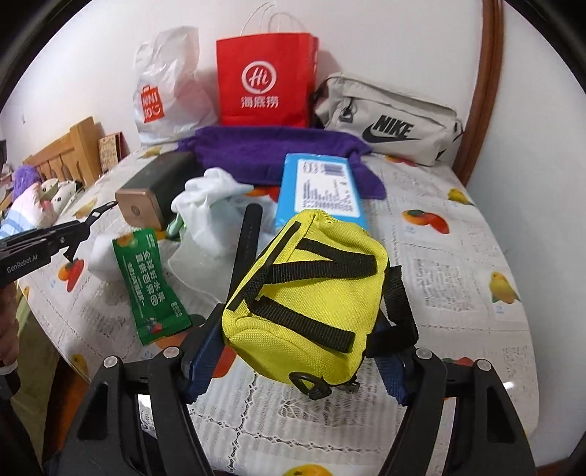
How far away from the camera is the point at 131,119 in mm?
595

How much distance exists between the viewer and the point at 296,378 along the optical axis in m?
0.086

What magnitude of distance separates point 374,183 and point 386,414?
1.041 feet

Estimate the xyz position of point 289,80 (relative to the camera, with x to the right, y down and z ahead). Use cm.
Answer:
(-1.9, -38.3, 40.8)

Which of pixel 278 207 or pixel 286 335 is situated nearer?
pixel 286 335

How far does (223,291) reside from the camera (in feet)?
0.694

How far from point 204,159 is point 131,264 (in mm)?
289

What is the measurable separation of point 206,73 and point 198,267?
24.70 inches

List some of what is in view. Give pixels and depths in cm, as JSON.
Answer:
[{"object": "fruit-print tablecloth", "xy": [458, 278], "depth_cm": 23.5}]

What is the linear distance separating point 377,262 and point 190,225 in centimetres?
17.0

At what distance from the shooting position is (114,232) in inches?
10.30

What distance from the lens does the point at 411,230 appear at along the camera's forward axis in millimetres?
291

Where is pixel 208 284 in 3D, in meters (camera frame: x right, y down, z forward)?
(-0.090, 0.036, 0.216)

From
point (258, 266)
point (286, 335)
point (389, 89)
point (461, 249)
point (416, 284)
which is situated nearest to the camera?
point (286, 335)

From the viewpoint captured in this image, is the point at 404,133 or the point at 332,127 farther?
the point at 332,127

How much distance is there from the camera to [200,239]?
198mm

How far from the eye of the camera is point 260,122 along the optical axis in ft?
1.625

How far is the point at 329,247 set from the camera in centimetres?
10.9
